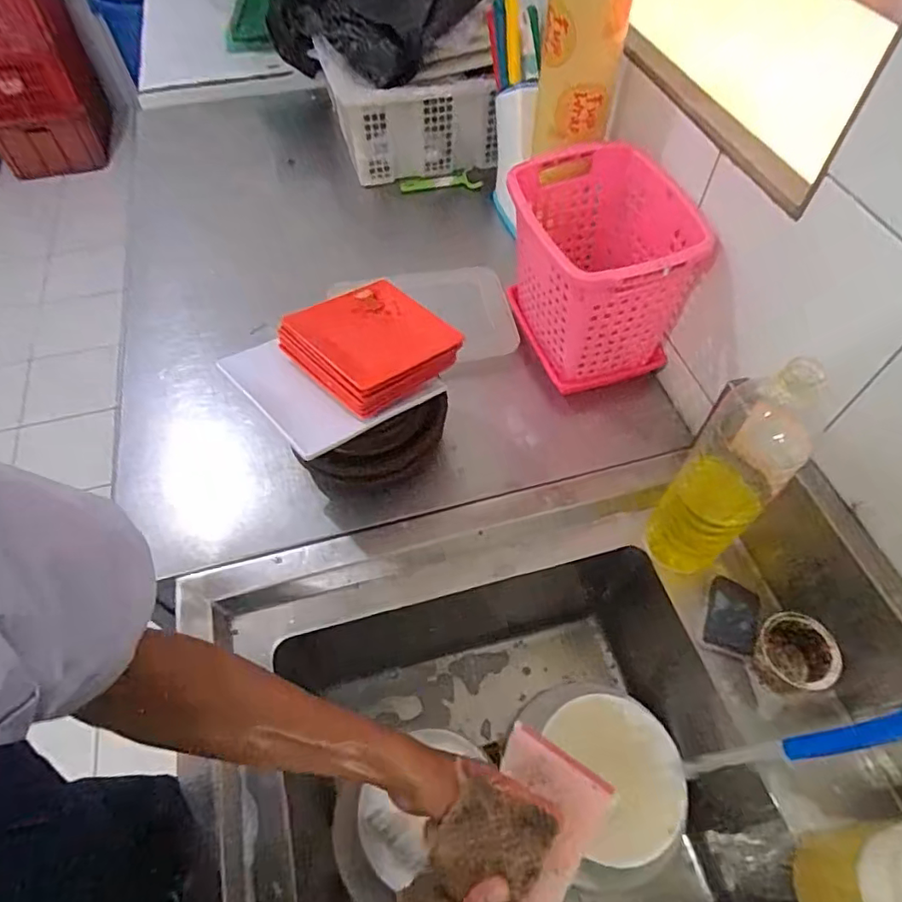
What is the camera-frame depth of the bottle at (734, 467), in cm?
56.2
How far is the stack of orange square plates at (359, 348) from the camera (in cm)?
64.5
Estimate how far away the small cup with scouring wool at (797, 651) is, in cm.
60.1
